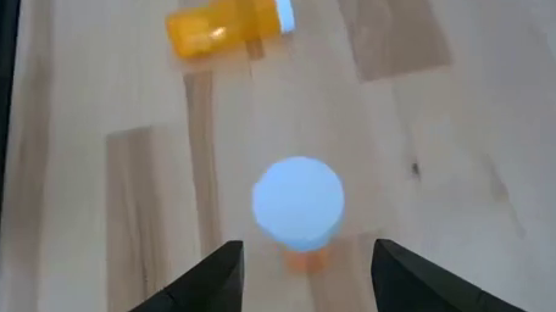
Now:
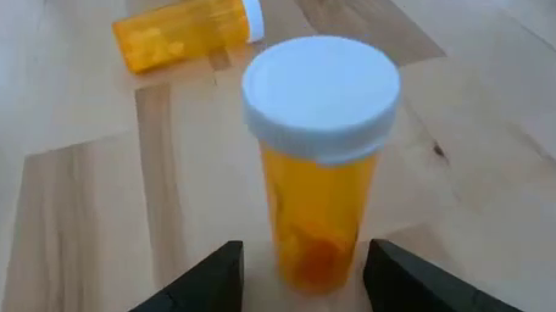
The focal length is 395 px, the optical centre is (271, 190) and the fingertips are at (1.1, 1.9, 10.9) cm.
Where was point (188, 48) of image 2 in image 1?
[228, 39]
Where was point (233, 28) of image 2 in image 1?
[266, 24]
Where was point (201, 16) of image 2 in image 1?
[240, 11]
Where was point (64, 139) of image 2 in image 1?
[133, 119]
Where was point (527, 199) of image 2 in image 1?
[470, 218]
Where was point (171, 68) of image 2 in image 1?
[214, 55]
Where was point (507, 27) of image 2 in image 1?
[522, 35]
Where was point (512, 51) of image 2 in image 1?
[515, 66]
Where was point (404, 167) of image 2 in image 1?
[383, 179]
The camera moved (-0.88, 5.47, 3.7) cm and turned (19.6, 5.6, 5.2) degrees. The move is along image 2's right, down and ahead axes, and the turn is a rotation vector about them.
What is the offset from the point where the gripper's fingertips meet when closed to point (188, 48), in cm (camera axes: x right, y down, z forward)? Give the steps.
In image 1: (228, 39)
Lens distortion: small
Without the rotation = (228, 39) rotated by (-19.6, -5.6, -5.2) degrees = (185, 186)
Disparity in y = 186 - 48 = 138 px
Pixels from centre = 186 - 190 = -4 px
Depth = (focal length × move down - pixels from centre × move ahead) / disparity = (395 × 5.47 - (-4) × 3.7) / 138 = (2160.65 - (-14.8)) / 138 = 2175.45 / 138 = 15.8 cm
Right of the camera = (x - centre x) × depth / focal length = (188 - 271) × 15.8 / 395 = -3.3 cm
Down from the camera = (y - centre y) × depth / focal length = (48 - 190) × 15.8 / 395 = -5.7 cm
Offset = (right, down, depth) - fingertips = (-3.3, -5.7, 15.8) - (1.1, 1.9, 10.9) = (-4.4, -7.6, 4.9) cm
Would closing now pinch that exact spot? no
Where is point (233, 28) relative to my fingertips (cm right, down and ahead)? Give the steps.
In image 1: (266, 24)
Lens distortion: small
Without the rotation = (266, 24) rotated by (-19.6, -5.6, -5.2) degrees = (221, 170)
Disparity in y = 170 - 28 = 142 px
Pixels from centre = 170 - 190 = -20 px
Depth = (focal length × move down - pixels from centre × move ahead) / disparity = (395 × 5.47 - (-20) × 3.7) / 142 = (2160.65 - (-74)) / 142 = 2234.65 / 142 = 15.7 cm
Right of the camera = (x - centre x) × depth / focal length = (233 - 271) × 15.7 / 395 = -1.5 cm
Down from the camera = (y - centre y) × depth / focal length = (28 - 190) × 15.7 / 395 = -6.4 cm
Offset = (right, down, depth) - fingertips = (-1.5, -6.4, 15.7) - (1.1, 1.9, 10.9) = (-2.6, -8.3, 4.8) cm
Would closing now pinch that exact spot? no
